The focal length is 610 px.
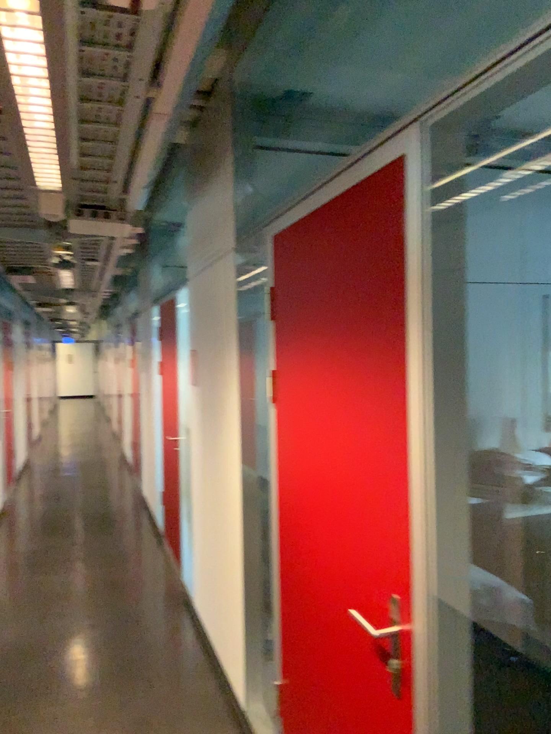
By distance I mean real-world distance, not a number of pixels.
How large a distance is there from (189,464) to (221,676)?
3.54 feet

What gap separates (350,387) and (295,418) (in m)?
0.42

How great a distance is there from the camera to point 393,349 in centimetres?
133

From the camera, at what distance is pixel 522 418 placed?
4.50 metres

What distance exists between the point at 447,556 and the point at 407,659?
24cm

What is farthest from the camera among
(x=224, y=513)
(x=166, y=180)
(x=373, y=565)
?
(x=166, y=180)

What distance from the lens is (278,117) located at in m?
2.79

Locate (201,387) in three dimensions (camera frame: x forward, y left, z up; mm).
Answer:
(3047, 366, -140)

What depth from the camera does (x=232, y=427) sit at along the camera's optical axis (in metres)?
2.82

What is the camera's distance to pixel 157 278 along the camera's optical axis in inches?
173

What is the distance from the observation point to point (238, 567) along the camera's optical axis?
274 cm

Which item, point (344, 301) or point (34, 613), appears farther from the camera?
point (34, 613)

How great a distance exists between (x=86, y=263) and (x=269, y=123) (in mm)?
1564

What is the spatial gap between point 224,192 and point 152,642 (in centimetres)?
253

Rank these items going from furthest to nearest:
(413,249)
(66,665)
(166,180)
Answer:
1. (166,180)
2. (66,665)
3. (413,249)

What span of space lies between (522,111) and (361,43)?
1.09 metres

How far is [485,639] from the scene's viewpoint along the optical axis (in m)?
2.99

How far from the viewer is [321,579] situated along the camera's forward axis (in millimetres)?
1755

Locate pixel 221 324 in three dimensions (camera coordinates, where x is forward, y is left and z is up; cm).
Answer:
(286, 25, 16)

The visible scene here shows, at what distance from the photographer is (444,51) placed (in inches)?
116

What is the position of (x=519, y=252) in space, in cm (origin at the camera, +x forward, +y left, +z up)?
(455, -183, 80)

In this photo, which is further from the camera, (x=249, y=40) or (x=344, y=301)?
(x=249, y=40)
